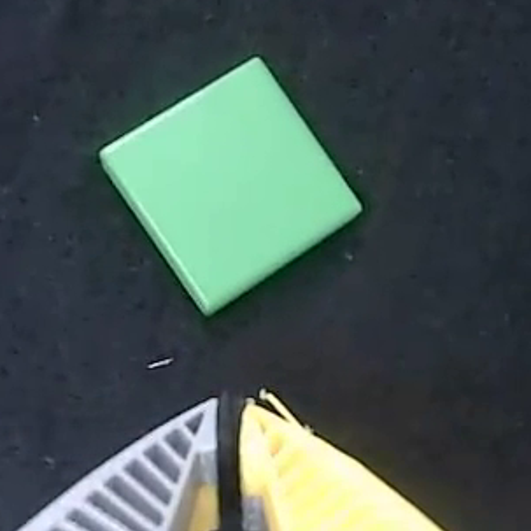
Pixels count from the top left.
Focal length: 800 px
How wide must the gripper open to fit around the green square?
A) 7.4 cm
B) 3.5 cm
B
